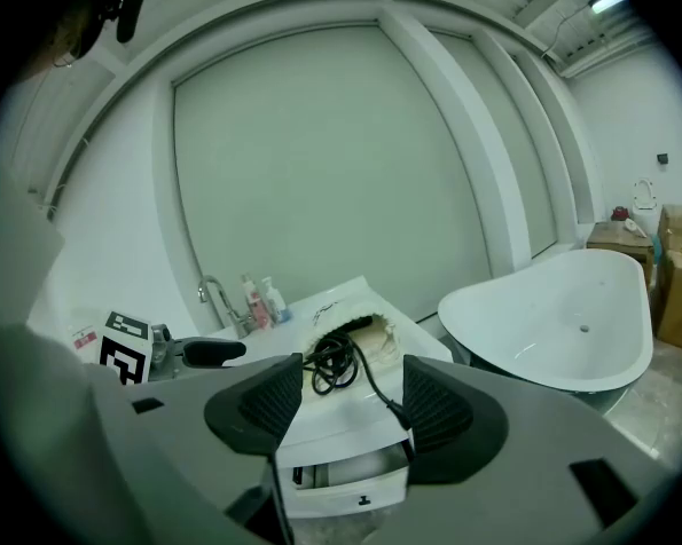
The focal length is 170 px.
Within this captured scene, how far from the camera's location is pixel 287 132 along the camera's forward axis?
26.87 inches

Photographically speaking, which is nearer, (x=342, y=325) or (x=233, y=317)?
(x=342, y=325)

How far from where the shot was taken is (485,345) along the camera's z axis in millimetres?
303

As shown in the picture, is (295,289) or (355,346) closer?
(355,346)

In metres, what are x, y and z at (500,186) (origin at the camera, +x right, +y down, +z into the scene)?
(0.809, -0.442, 0.630)

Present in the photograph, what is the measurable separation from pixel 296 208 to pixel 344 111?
0.571m

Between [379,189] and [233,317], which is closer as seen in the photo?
[233,317]

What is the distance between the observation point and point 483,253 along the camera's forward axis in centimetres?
83.7

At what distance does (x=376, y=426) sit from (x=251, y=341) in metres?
0.510

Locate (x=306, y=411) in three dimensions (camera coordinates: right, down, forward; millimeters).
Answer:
(-47, 186, 194)

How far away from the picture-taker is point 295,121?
677 millimetres

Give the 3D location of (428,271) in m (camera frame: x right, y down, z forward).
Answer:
(0.444, -0.002, 0.824)

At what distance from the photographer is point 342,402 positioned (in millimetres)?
192

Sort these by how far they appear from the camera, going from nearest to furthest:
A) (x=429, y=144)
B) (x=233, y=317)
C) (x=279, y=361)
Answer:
(x=279, y=361)
(x=233, y=317)
(x=429, y=144)

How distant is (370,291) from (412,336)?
1.040 ft

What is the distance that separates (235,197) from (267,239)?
0.874 feet

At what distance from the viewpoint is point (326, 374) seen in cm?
25.2

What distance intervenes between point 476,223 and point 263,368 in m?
1.137

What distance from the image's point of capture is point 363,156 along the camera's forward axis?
0.725 metres

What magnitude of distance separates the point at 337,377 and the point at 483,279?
1.063m

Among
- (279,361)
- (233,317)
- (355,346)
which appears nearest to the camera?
(279,361)

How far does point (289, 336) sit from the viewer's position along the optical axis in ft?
1.742

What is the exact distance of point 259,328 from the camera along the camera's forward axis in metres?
0.595
